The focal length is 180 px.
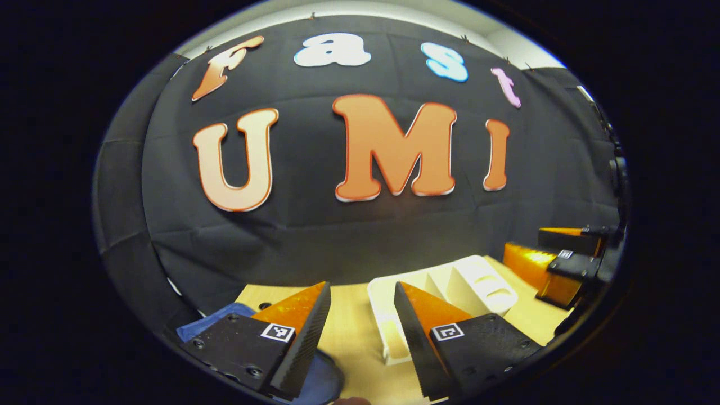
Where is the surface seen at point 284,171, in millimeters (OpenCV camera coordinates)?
(-203, -106, 452)

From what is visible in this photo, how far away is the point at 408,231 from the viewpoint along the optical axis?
56.0 centimetres

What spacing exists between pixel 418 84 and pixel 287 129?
1.355ft

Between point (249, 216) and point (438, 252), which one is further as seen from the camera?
point (438, 252)

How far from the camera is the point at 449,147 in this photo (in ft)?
1.524

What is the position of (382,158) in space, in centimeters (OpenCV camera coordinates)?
(6.1, -14.2, 46.0)

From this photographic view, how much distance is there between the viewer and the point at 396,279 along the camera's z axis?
0.433m

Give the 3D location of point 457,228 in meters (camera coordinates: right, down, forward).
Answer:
(0.353, 0.092, 0.578)

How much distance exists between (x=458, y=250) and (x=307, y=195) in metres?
0.599

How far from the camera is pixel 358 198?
0.491 m

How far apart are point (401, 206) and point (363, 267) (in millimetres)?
279

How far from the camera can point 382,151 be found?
45.4 centimetres

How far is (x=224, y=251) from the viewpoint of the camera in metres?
0.513

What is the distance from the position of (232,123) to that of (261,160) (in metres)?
0.192

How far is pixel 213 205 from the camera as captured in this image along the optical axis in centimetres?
46.5

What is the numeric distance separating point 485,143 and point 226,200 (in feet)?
2.876

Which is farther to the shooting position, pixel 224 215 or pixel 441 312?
pixel 224 215

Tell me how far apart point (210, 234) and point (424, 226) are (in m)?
0.752

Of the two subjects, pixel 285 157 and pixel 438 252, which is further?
pixel 438 252

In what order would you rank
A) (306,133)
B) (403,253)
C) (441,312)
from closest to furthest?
(441,312), (306,133), (403,253)

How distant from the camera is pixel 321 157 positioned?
1.474 feet

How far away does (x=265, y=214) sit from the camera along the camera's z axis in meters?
0.480

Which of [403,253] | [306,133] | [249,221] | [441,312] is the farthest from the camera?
[403,253]
